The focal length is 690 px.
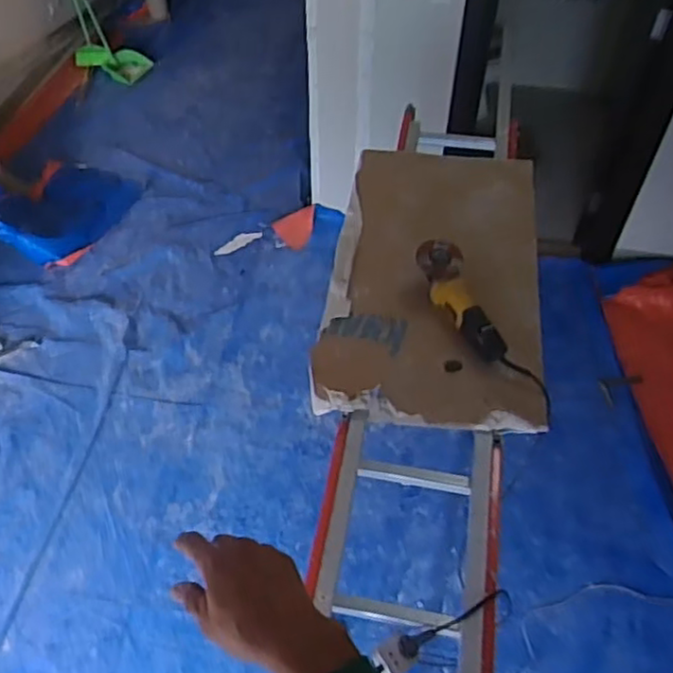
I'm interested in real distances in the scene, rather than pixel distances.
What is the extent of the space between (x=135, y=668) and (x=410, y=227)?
1682 mm

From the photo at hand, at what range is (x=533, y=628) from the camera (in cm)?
235.2

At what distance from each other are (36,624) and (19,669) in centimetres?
14.4

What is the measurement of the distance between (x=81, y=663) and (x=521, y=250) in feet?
6.187

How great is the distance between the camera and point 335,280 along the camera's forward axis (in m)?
1.622

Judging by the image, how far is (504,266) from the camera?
5.394 ft

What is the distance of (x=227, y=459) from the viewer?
2.675m

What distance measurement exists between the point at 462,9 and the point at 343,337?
5.630ft

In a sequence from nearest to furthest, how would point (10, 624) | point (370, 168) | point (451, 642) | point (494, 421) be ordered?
point (451, 642) → point (494, 421) → point (370, 168) → point (10, 624)

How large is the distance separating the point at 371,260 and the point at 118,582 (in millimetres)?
1558

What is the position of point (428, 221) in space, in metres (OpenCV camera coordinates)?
(0.227, -0.285, 1.726)

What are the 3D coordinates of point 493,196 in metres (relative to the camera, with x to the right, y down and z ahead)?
(0.374, -0.335, 1.669)

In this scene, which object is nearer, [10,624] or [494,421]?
[494,421]

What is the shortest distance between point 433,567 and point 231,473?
2.769ft

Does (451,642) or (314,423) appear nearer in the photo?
(451,642)

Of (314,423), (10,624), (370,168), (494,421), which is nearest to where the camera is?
(494,421)

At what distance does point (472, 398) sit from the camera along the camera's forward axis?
143.1cm

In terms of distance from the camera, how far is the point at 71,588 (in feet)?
7.729

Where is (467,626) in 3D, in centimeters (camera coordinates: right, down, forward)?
(22.1, 49.4, 118.5)

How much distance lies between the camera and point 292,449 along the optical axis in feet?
9.468

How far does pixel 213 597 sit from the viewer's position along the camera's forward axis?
22.47 inches

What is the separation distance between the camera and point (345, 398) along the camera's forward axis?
1.392m

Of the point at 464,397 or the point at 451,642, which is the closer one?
the point at 451,642
